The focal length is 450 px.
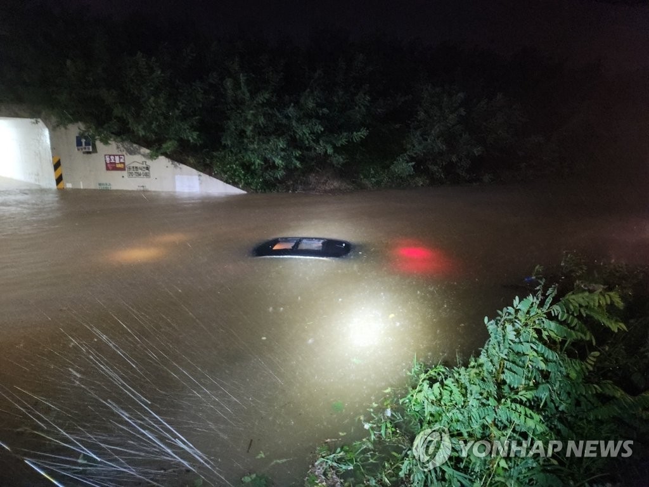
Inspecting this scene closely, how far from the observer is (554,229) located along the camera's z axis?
33.1ft

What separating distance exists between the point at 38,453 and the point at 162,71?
14.1 metres

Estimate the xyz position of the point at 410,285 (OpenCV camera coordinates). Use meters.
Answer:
(1.22, 0.60, 6.41)

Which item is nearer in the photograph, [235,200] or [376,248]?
[376,248]

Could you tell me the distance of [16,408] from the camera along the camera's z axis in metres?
3.80

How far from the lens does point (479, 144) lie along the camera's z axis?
57.6 feet

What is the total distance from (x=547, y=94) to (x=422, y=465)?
25959mm

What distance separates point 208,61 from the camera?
1639 centimetres

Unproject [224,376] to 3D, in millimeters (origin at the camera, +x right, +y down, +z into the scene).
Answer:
(-960, 1269, 4297)

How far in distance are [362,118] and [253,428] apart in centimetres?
1411

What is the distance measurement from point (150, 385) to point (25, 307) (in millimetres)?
2952

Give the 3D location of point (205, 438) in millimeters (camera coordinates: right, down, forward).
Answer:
(-924, 1515, 3496)

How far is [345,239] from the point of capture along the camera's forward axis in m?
9.17

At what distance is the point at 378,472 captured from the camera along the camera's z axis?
3125mm

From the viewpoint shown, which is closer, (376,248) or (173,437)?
(173,437)

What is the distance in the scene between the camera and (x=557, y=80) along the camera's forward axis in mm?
24938

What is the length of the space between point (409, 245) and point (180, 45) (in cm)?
1391

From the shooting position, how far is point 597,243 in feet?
29.1

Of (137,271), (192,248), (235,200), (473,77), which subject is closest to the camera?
(137,271)

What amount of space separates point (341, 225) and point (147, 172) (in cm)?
895

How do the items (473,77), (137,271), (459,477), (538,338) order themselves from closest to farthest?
(459,477) < (538,338) < (137,271) < (473,77)

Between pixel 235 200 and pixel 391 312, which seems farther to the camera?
pixel 235 200

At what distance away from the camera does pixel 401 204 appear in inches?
538
